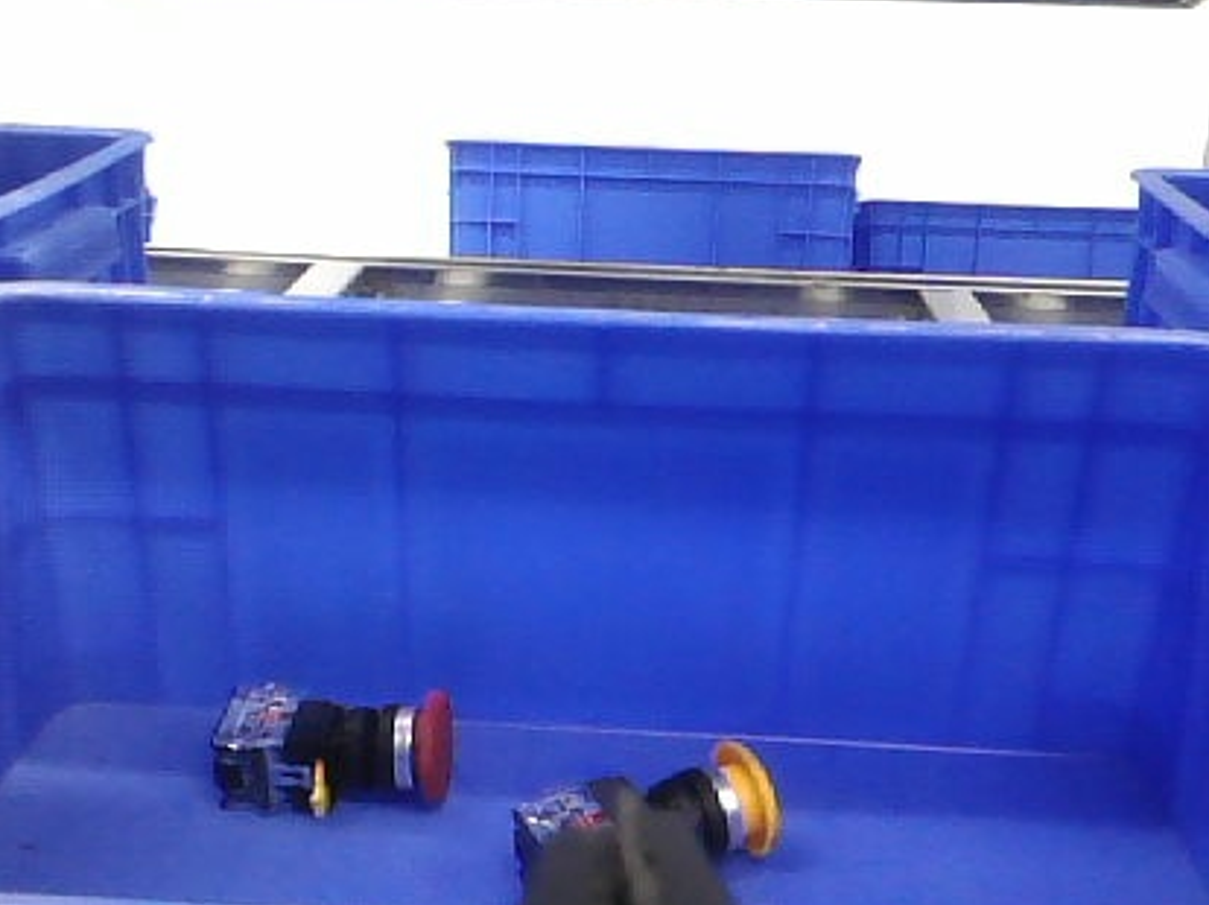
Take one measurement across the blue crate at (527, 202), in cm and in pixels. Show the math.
True span ≈ 41.3 cm
Opposite edges: (455, 198), (851, 213)
Apparent span = √((851 − 455)² + (213 − 198)²) = 396 px
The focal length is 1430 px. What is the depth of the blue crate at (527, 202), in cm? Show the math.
Distance = focal length × true span / apparent span = 1430 × 41.3 / 396 = 149.1 cm
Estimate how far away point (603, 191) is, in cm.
149.8
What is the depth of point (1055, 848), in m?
0.48
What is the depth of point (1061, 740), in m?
0.53
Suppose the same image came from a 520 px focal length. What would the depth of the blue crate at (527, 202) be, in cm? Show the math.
Distance = focal length × true span / apparent span = 520 × 41.3 / 396 = 54.2 cm
